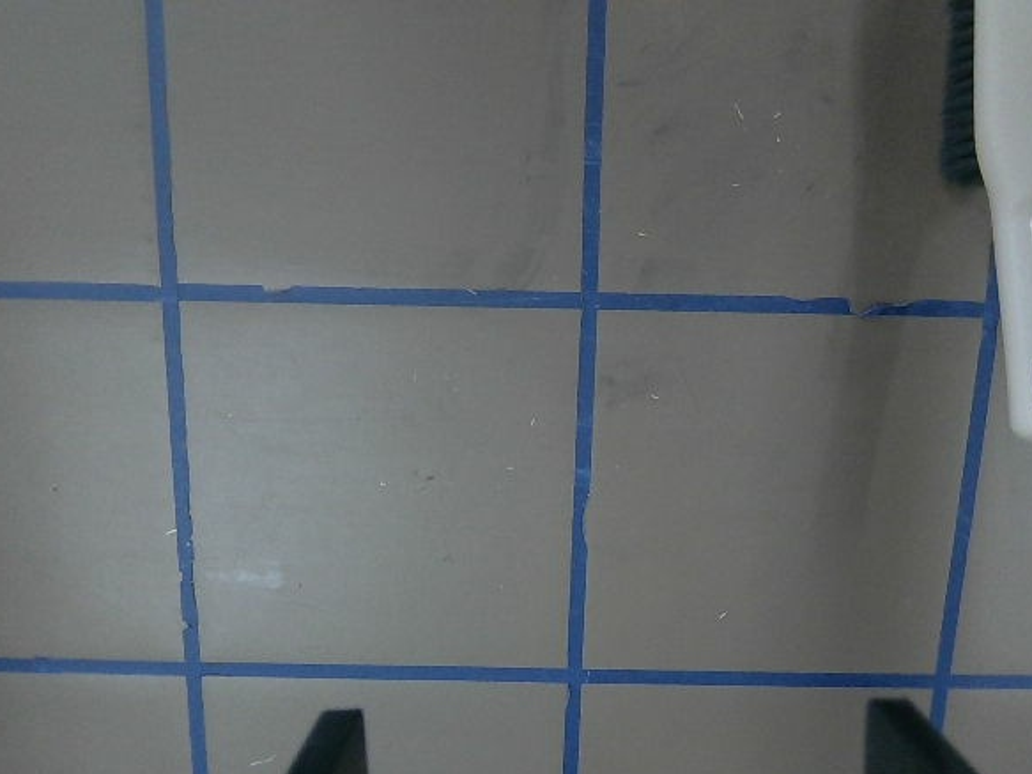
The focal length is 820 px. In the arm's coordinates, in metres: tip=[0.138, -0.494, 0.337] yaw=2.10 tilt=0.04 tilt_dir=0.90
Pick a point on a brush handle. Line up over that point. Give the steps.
Brush handle: pixel (1015, 30)
Spot straight below the gripper: (566, 447)
Error right in the image ≈ 0.223 m
Error up in the image ≈ 0.213 m
Image right, in the arm's axes = (cos(yaw), sin(yaw)) = (cos(2.10), sin(2.10)) = (-0.505, 0.863)
Image up, in the arm's axes = (-sin(yaw), cos(yaw)) = (-0.863, -0.505)
Move = error right × image right + error up × image up = 0.223 × (-0.505, 0.863) + 0.213 × (-0.863, -0.505) = (-0.296, 0.085) m
Target = tip + move = (0.138, -0.494) + (-0.296, 0.085) = (-0.158, -0.409) m
Length of the move = √((-0.296)² + 0.085²) = 0.308 m
Already lined up (within 0.02 m)? 0.308 ≥ 0.02, so no
